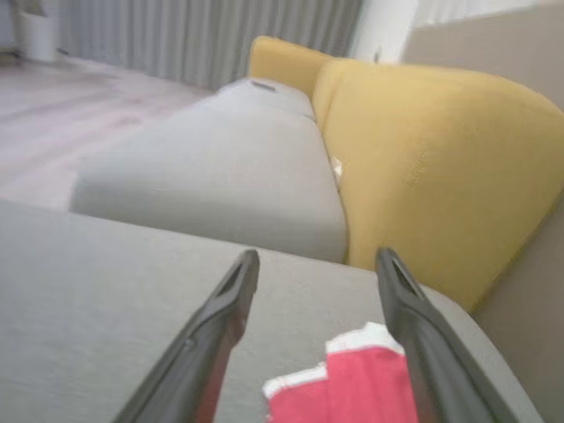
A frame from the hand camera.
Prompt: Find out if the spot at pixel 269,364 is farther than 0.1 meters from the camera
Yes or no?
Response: yes

